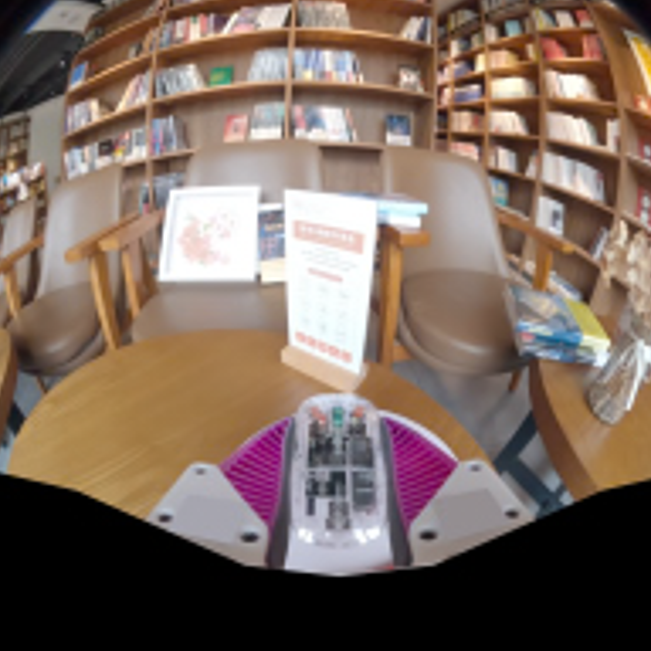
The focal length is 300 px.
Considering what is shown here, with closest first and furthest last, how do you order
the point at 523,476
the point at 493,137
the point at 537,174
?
the point at 523,476
the point at 537,174
the point at 493,137

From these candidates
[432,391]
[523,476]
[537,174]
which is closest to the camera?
[523,476]

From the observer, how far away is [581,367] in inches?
14.55

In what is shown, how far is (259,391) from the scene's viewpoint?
34.8 cm

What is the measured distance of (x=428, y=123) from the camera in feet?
4.87

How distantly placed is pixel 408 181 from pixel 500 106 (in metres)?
2.30

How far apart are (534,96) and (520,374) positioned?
212.4cm

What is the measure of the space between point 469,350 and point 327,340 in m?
0.39

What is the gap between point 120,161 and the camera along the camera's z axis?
4.610 ft

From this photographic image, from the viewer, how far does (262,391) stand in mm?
350

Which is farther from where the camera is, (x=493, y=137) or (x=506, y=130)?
(x=493, y=137)

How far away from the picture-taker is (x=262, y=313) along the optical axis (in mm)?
690

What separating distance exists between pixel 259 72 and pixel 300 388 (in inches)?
68.96

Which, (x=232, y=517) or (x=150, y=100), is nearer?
(x=232, y=517)

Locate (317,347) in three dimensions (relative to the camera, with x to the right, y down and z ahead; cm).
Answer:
(-1.1, 2.7, 36.8)

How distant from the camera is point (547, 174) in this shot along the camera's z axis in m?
1.52

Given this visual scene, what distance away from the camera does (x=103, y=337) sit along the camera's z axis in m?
0.68

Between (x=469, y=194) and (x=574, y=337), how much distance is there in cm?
74.9

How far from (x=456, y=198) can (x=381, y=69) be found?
134.7 centimetres

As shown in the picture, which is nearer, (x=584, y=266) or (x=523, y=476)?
(x=523, y=476)

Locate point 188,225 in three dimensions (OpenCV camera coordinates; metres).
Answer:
(-0.414, -0.292, 0.784)

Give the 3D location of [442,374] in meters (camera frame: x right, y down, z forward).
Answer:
(0.487, 0.211, 1.169)

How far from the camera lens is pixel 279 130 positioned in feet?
4.65
